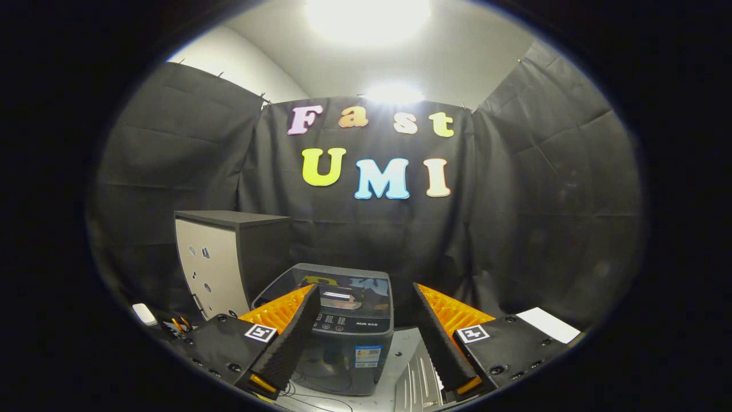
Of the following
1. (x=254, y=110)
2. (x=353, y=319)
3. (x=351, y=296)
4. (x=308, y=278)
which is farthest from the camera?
(x=254, y=110)

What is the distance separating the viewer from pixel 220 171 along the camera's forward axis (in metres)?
0.942

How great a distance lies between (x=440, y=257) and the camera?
1163 millimetres

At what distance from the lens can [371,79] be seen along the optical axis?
6.310 ft

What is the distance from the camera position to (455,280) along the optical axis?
113.7 cm

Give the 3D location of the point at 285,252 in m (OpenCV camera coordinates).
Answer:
(-0.332, 0.169, 0.659)

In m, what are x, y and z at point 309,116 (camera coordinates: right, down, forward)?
(-0.495, -0.889, 1.241)

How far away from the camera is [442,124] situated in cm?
121.0

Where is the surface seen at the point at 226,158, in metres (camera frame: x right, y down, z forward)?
(-1.026, -0.449, 0.977)

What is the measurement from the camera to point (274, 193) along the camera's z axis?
3.852 ft

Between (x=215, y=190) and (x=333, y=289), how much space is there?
3.596 feet

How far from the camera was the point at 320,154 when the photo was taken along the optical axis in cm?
123.1

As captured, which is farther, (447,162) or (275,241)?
(447,162)

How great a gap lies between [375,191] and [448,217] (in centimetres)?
51.6

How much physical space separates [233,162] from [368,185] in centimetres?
101.3

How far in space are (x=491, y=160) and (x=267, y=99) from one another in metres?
2.077

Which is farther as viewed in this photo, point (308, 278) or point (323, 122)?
point (323, 122)

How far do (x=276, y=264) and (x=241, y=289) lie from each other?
0.627ft

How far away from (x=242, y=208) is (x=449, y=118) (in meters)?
1.740

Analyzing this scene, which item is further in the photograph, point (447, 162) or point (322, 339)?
point (447, 162)

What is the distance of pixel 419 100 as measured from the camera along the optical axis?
1.240m

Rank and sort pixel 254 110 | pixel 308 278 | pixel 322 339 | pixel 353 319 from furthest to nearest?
pixel 254 110, pixel 308 278, pixel 353 319, pixel 322 339

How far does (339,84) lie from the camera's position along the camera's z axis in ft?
6.780
